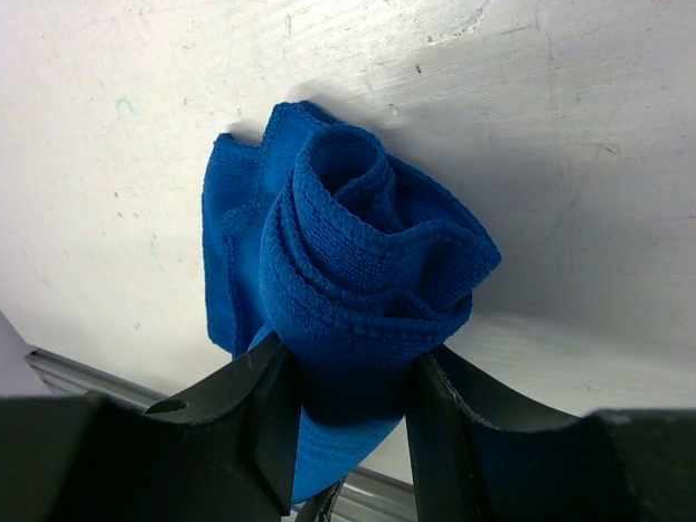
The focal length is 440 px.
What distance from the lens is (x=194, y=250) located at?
0.782ft

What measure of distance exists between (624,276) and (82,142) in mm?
264

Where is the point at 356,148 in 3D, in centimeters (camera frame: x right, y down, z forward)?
(0.2, -3.1, 12.1)

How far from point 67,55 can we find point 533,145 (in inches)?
8.42

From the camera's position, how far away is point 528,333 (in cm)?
14.6

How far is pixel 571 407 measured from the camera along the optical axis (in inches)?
5.99

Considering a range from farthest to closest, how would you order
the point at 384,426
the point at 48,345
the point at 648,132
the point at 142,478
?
the point at 48,345, the point at 384,426, the point at 648,132, the point at 142,478

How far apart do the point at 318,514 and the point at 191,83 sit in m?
0.184

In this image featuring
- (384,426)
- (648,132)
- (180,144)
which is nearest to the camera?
(648,132)

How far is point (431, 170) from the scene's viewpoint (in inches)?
5.32

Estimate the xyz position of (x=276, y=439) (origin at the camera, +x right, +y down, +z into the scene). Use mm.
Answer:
(-15, 38, 93)

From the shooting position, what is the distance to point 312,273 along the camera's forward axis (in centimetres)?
10.6

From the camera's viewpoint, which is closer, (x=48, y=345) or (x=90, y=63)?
(x=90, y=63)

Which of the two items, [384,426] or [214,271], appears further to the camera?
[214,271]

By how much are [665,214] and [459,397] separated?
0.073 metres

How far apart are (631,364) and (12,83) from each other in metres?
0.328

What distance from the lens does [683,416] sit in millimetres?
33

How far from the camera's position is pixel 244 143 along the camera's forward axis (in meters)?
0.174

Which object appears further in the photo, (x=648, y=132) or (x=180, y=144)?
(x=180, y=144)

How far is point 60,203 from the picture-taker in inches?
11.90

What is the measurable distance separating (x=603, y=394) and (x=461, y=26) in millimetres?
122

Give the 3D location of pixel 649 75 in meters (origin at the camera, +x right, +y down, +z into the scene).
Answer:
(0.065, -0.040, 0.094)

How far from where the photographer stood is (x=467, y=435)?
6.1cm
